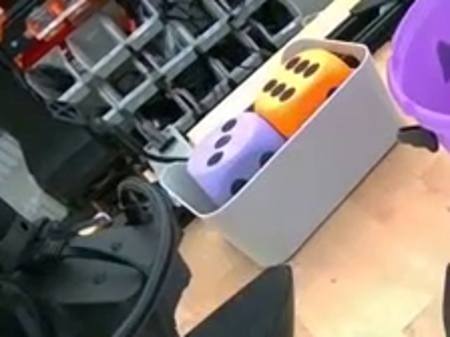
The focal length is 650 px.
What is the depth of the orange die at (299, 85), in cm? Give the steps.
Actual size ≈ 7.9 cm
Endpoints: (268, 119), (331, 52)
Size in the image = sqrt((331 - 268)^2 + (119 - 52)^2) = 92 px
Depth = focal length * actual size / size in the image = 650 * 7.9 / 92 = 55.8 cm
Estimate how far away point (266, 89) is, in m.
0.586
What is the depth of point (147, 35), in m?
2.210
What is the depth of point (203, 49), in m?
2.309
